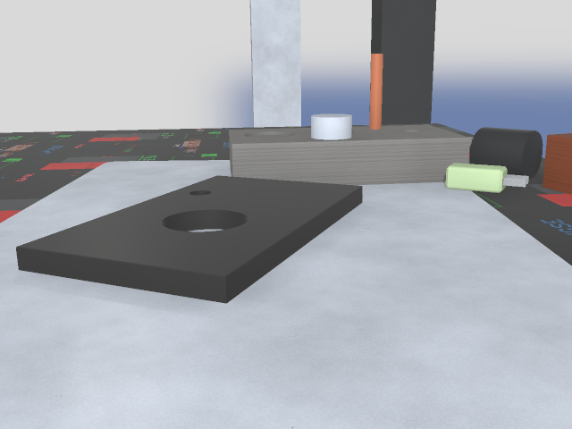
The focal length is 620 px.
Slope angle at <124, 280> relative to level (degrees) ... 90
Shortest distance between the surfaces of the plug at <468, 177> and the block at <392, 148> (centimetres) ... 1.0
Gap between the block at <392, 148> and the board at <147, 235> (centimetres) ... 0.9
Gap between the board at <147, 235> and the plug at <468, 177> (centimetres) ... 8.5
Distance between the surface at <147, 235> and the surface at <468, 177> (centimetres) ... 27.3
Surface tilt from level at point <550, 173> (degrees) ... 90
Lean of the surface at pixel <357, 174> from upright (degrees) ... 0
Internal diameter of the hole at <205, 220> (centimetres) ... 5.1
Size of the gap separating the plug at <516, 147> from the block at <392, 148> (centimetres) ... 0.7
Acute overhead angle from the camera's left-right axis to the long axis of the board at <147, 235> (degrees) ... 67
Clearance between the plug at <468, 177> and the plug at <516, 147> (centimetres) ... 3.2
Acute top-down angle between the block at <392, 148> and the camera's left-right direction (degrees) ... 6
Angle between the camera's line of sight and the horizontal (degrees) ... 14
